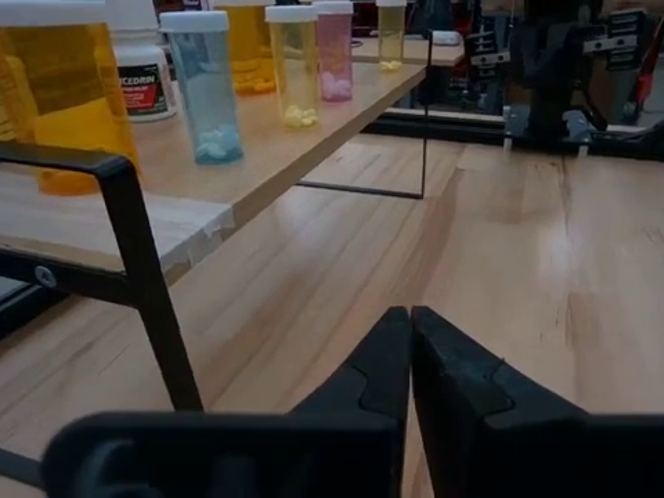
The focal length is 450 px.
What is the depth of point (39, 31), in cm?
14.8
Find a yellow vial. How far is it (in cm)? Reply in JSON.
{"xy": [43, 36], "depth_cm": 15.0}
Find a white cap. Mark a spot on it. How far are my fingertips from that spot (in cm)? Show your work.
Where the fingertips would meet: at (414, 331), depth ≈ 11.0 cm
White cap: at (191, 21), depth ≈ 17.9 cm
Forward = object depth − fingertip depth = 17.9 − 11.0 = 6.9 cm
Right of the fingertips ≈ -8.3 cm
Down from the fingertips ≈ -11.2 cm
Straight-line distance = √(forward² + right² + down²) = √(6.9² + (-8.3)² + (-11.2)²) = 15.6 cm
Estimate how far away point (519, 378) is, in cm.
6.9
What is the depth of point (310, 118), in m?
0.256
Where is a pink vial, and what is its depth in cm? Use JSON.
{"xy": [335, 68], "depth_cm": 30.7}
